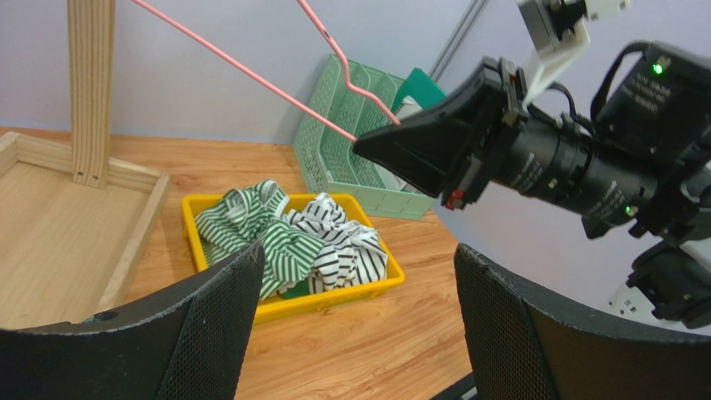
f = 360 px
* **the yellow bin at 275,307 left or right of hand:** Left
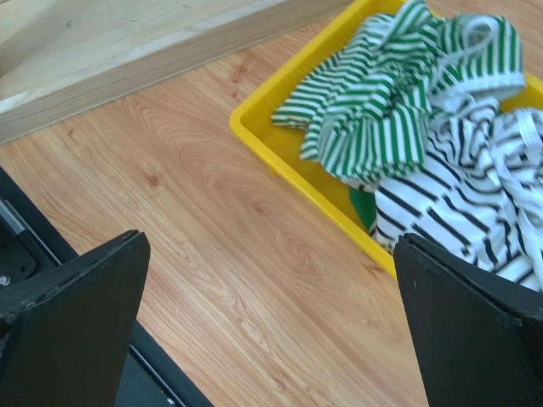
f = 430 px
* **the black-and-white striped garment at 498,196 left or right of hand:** Right
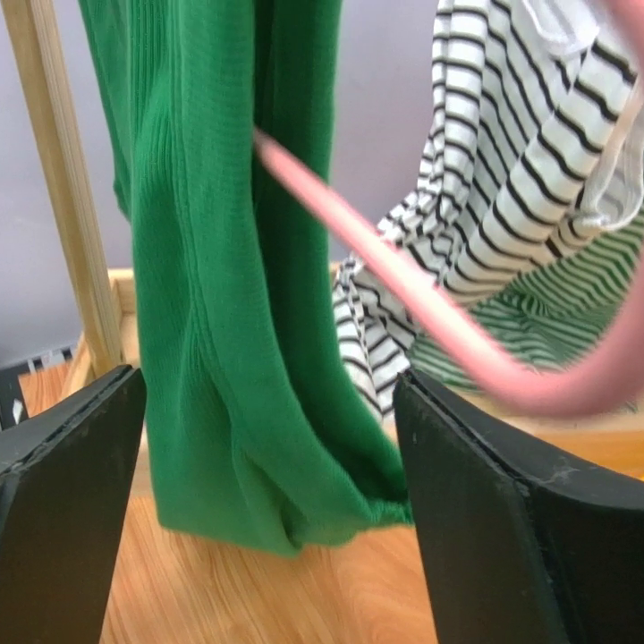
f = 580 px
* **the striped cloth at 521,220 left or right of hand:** Right
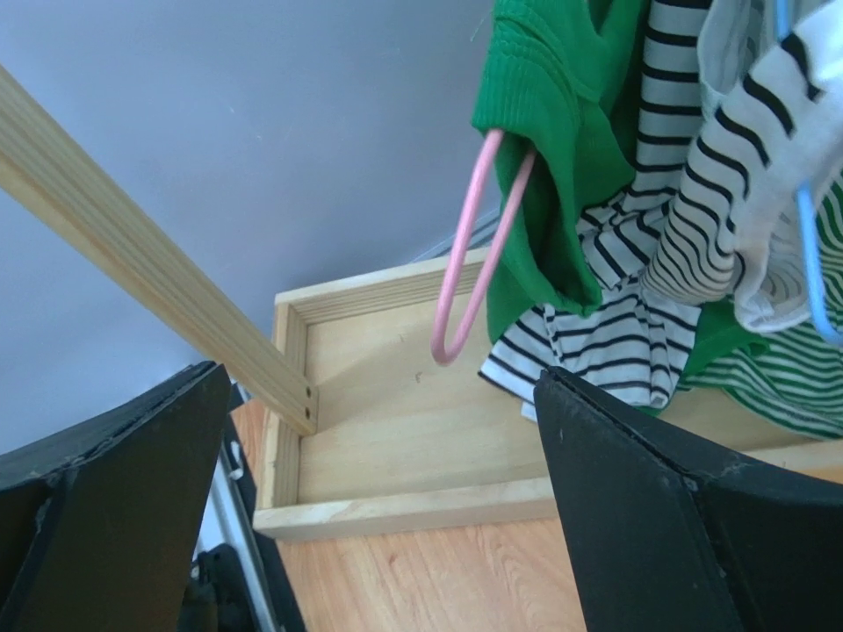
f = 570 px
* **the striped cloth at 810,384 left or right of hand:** Right
